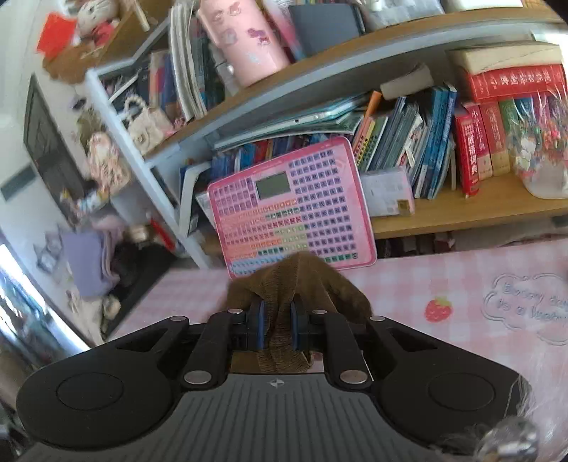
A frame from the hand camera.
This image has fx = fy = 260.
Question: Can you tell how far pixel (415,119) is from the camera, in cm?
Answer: 34 cm

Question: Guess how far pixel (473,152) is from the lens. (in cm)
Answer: 32 cm

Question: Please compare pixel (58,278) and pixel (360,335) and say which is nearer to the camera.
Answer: pixel (360,335)

